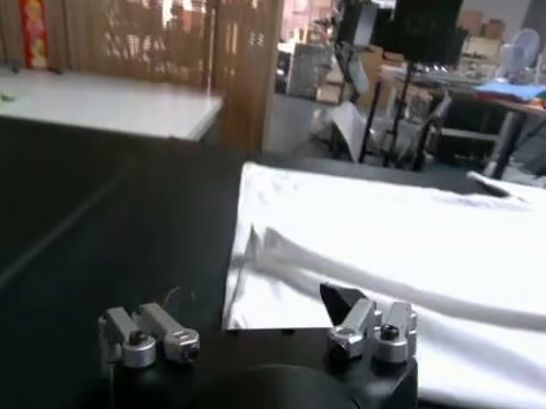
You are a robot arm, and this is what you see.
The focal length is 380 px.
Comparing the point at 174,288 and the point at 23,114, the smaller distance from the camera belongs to the point at 174,288.
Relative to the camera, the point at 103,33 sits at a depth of 47.1 inches.
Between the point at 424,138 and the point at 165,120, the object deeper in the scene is the point at 424,138.
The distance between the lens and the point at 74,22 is 46.4 inches.
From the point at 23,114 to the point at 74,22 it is 28.7 inches.
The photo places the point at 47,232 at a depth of 12.4 inches.
